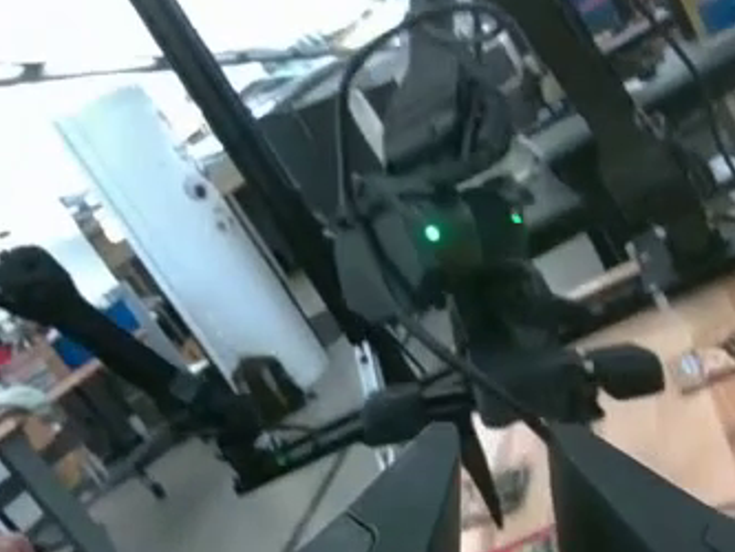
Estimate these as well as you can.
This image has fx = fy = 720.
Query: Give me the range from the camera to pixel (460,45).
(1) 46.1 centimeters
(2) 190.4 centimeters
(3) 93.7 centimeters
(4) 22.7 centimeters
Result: 1
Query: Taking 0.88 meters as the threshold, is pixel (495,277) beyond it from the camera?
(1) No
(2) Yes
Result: 1
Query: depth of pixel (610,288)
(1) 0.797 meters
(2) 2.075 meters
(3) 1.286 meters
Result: 1
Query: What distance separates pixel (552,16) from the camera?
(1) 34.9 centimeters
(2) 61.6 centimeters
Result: 2
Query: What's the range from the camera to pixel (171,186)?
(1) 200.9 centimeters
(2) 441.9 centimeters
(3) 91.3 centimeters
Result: 2
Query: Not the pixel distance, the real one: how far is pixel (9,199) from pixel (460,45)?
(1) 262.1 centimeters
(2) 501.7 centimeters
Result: 2
